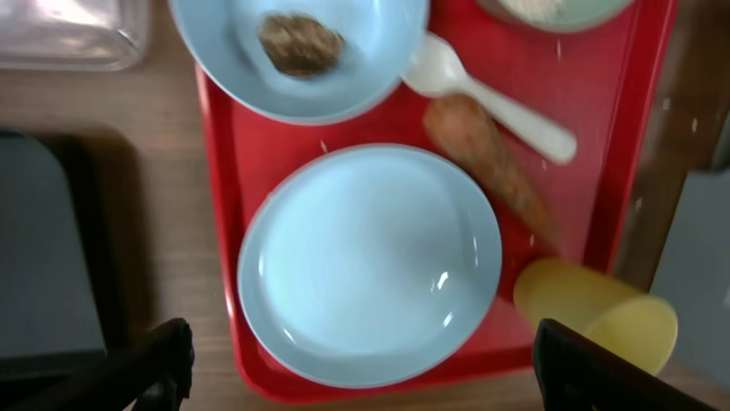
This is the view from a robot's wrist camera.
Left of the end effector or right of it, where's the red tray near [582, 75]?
Right
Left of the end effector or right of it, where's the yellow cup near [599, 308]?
Right
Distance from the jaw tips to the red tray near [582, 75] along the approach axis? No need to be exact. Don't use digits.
Twenty centimetres
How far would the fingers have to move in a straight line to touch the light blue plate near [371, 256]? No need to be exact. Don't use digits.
Seventeen centimetres
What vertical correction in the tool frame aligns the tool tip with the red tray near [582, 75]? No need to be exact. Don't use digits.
Four centimetres up
